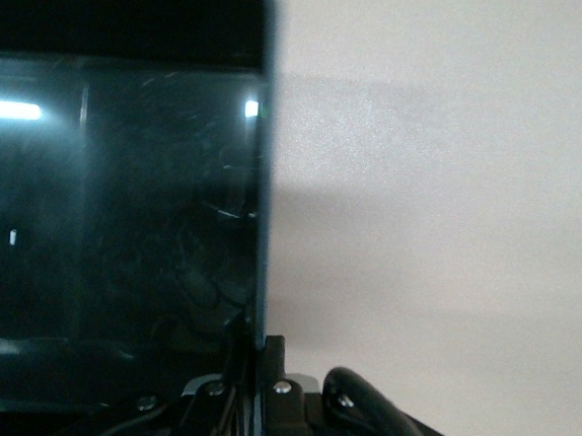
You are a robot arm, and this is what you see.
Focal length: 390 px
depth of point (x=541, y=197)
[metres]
0.246 meters

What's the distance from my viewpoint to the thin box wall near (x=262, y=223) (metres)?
0.243 meters

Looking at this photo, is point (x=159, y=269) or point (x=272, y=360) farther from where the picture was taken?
point (x=159, y=269)

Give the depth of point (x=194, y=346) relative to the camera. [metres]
0.253 meters

